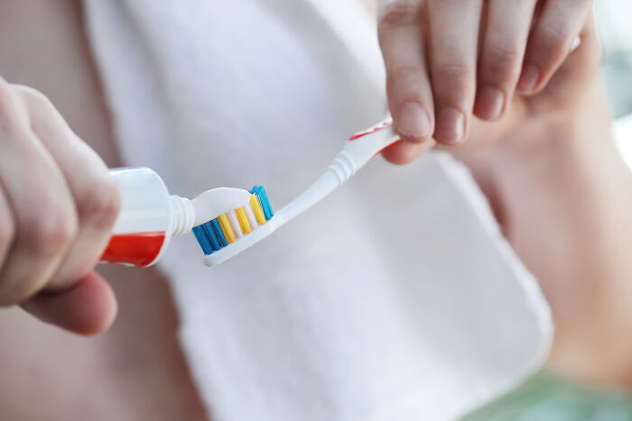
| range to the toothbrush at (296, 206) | 30.3 centimeters |
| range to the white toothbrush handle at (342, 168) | 30.5 centimeters |
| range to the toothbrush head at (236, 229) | 27.6 centimeters |
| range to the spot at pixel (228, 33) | 38.0 centimeters |
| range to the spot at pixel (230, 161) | 37.0 centimeters |
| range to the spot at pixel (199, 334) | 39.5 centimeters |
